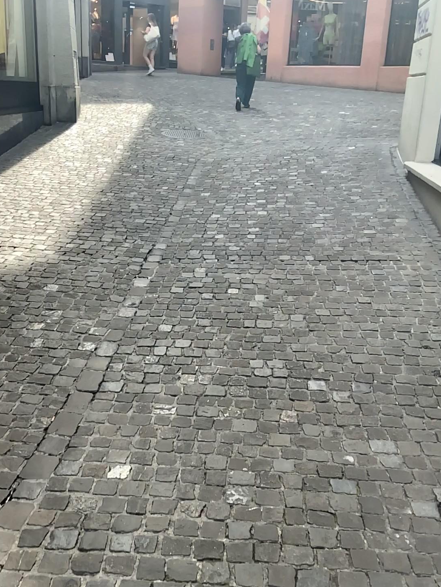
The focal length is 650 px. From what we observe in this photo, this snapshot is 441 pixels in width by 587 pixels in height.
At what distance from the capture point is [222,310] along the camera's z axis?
161 inches

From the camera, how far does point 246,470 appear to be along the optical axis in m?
2.57

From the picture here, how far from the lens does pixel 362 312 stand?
4.04 metres

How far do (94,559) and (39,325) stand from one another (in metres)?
1.97

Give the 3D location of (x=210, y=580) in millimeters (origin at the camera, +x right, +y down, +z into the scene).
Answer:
(-31, 902, 2000)

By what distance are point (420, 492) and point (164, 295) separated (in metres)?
2.29

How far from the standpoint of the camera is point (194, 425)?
2.90m

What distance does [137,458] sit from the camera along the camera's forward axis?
2.64m

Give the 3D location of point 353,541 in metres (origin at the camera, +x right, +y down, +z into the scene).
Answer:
(0.45, 0.85, 2.20)

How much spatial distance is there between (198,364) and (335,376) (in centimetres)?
72

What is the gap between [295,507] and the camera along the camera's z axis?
2.36m

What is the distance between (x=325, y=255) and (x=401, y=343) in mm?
1470

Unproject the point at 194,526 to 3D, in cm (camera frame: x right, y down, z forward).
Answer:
(-9, 82, 225)

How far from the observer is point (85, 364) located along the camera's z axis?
11.2 feet

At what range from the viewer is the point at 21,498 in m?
2.35

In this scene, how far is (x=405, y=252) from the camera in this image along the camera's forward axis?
5.02 metres
